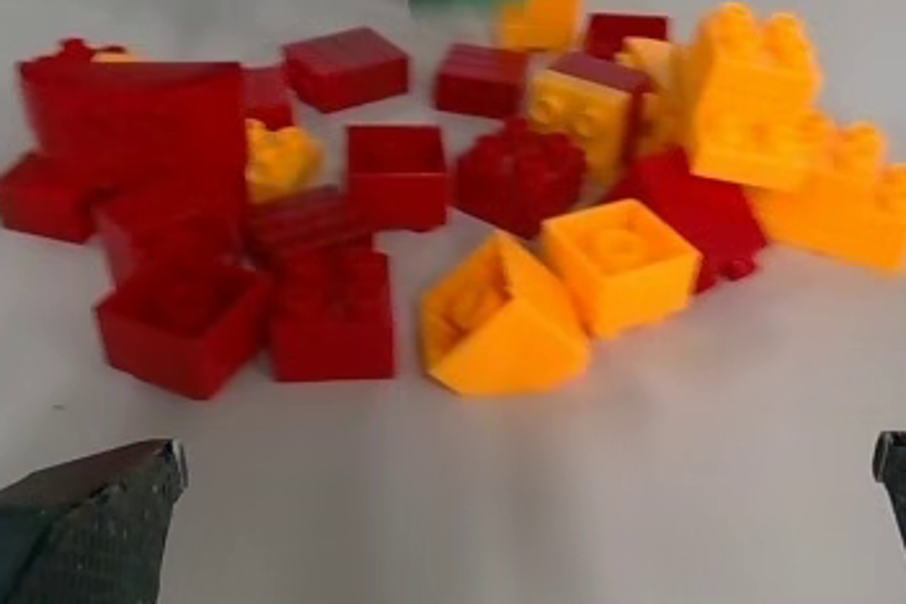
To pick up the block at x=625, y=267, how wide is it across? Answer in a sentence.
I'd estimate 3.4cm.
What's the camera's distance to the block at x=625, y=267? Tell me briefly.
Looks like 26.6cm.
